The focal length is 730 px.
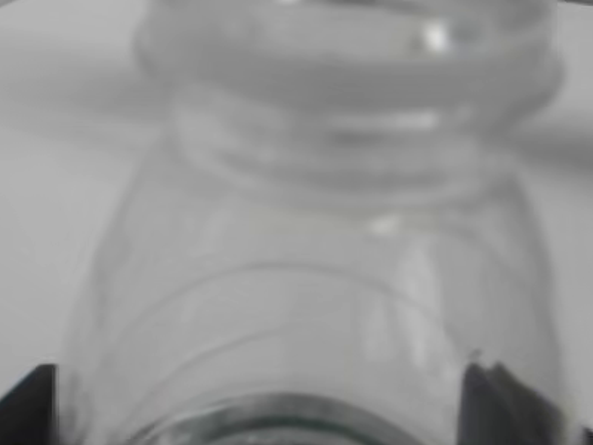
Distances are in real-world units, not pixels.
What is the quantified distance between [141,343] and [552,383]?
0.138 meters

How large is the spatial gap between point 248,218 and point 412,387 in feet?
0.363

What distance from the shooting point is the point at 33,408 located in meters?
0.100

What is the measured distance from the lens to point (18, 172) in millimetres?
336

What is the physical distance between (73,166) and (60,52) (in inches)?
5.80

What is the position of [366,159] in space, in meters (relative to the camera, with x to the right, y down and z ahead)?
(0.035, -0.032, 0.368)

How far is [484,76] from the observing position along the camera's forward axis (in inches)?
18.00

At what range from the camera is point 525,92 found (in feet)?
1.465

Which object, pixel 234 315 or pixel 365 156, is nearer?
pixel 234 315

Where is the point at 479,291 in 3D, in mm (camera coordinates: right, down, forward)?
(71, 27, 291)

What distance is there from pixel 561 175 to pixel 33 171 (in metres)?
0.255

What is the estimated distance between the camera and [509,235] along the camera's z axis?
323mm

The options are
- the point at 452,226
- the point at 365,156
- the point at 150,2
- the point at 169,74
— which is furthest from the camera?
the point at 150,2

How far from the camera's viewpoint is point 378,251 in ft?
1.011

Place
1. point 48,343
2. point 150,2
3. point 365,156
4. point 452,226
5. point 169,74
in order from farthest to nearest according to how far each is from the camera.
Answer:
1. point 150,2
2. point 169,74
3. point 365,156
4. point 452,226
5. point 48,343

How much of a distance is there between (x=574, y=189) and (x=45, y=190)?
24.8cm

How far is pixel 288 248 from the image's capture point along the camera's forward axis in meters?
0.304

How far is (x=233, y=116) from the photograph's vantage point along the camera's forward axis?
392mm

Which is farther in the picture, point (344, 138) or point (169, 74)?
point (169, 74)

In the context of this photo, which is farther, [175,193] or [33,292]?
[175,193]

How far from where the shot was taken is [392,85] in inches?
16.95

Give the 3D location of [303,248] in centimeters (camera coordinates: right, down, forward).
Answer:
(0.3, 1.1, 30.5)

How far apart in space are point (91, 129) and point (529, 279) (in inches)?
8.87
